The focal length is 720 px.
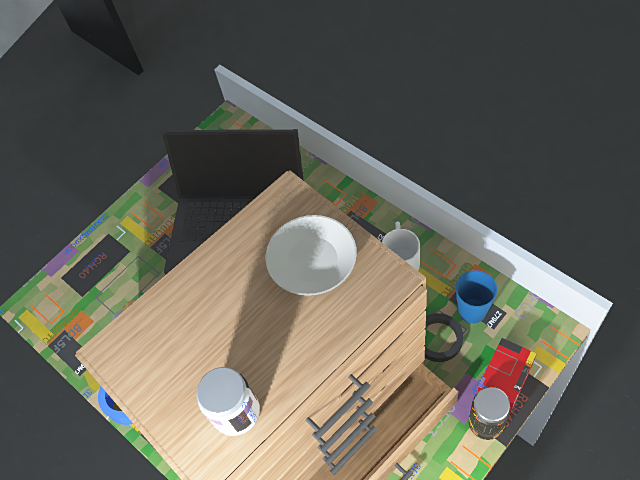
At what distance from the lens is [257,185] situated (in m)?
1.727

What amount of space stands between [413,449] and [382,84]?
201.3cm

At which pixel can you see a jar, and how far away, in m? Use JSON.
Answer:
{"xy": [489, 413], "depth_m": 1.319}

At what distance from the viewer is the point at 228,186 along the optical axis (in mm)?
1739

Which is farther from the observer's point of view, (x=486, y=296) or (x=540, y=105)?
(x=540, y=105)

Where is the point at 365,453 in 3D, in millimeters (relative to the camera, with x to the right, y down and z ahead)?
(89, 419, 1422)

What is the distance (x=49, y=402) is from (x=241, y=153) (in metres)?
1.405

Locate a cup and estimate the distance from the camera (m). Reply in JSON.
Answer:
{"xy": [475, 294], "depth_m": 1.552}

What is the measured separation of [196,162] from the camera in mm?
1702

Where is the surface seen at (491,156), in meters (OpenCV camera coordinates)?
(0.680, -0.331, 2.869)

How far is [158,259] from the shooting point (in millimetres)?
1714

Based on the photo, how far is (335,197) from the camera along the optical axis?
174.6 centimetres

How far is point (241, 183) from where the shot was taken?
1.728 metres

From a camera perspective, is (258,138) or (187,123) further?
(187,123)

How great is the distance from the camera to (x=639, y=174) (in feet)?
9.028

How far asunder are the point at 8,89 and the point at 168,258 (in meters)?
2.122

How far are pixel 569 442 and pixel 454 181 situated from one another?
3.468 feet

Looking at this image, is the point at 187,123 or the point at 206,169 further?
the point at 187,123

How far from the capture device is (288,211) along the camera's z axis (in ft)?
4.088
